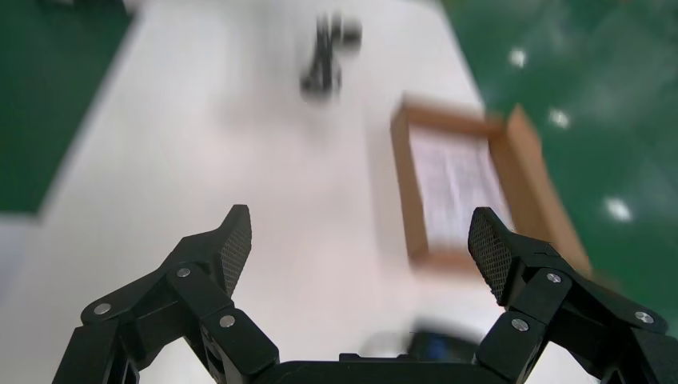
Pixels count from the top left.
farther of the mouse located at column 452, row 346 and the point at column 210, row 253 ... mouse located at column 452, row 346
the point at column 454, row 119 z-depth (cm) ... 48.1
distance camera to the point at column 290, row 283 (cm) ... 36.4
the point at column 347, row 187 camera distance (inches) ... 16.9
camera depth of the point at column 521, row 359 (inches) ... 2.9
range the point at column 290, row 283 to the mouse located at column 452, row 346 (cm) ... 18.7
